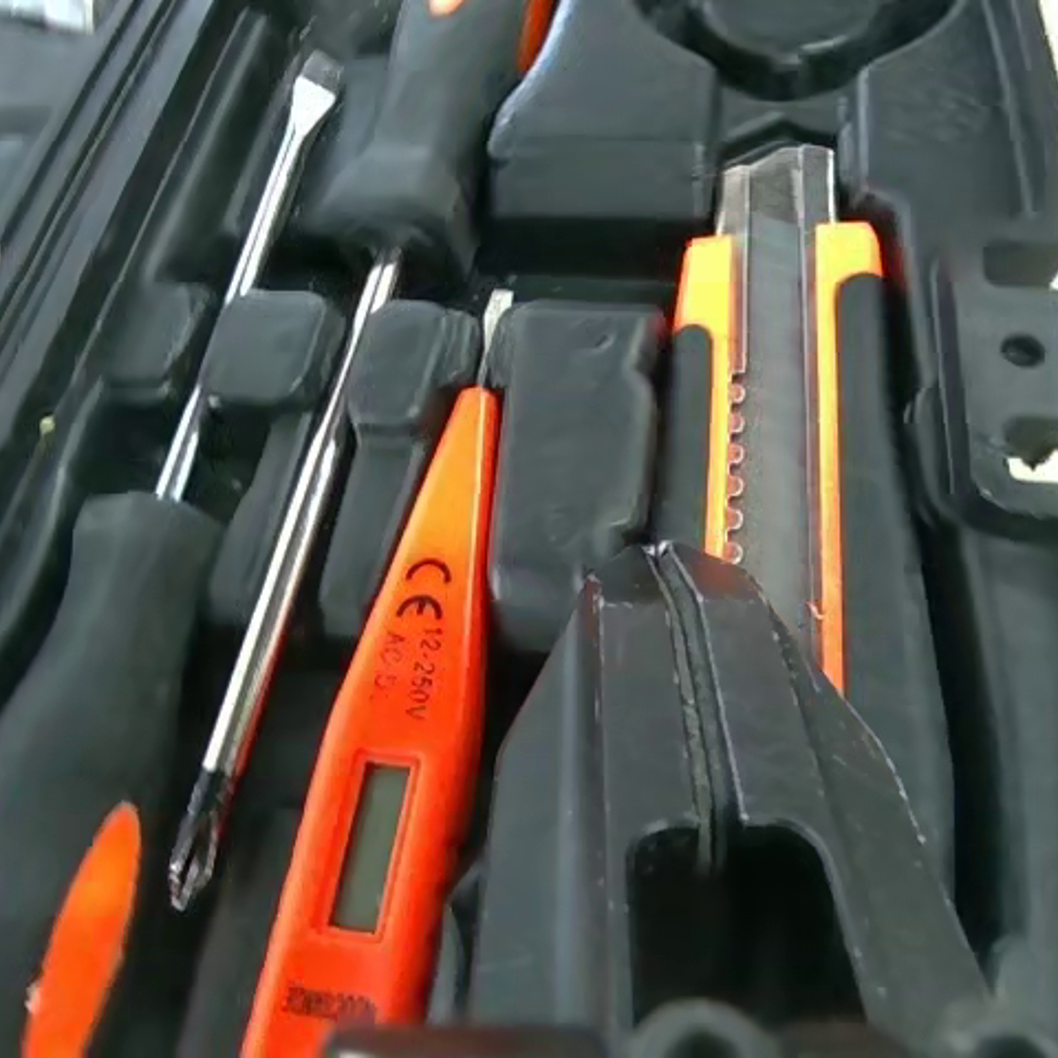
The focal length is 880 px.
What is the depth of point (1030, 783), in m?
0.09
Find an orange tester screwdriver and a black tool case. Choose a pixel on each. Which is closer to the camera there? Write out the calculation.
Orange tester screwdriver: pixel (369, 882), depth ≈ 9.6 cm
Black tool case: pixel (36, 386), depth ≈ 12.3 cm
Depths: 9.6 < 12.3
Answer: orange tester screwdriver
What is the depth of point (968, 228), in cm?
11.7
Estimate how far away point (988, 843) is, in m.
0.09
